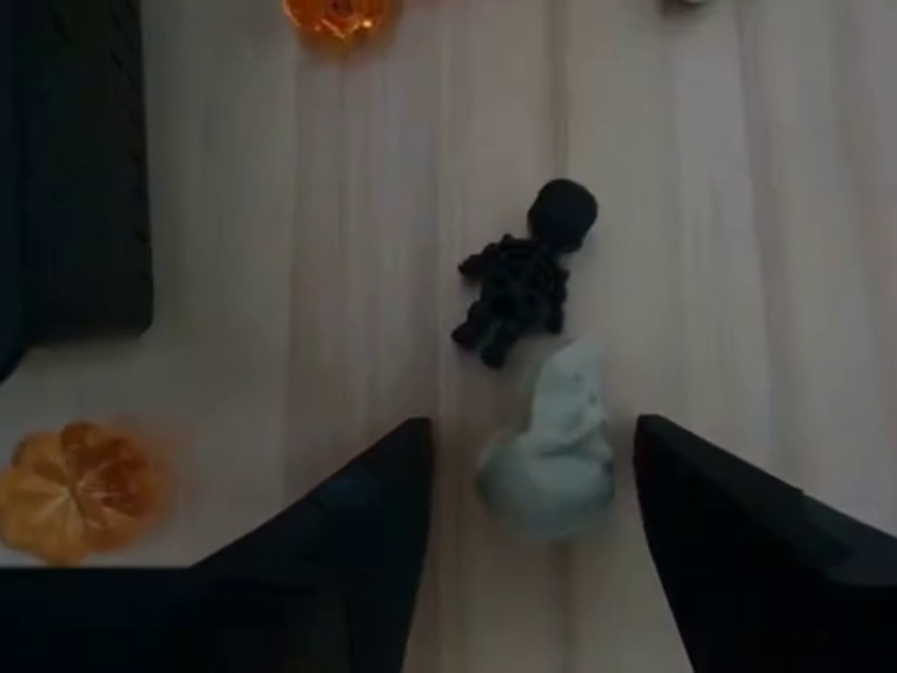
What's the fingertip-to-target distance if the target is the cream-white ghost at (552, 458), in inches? 0.6
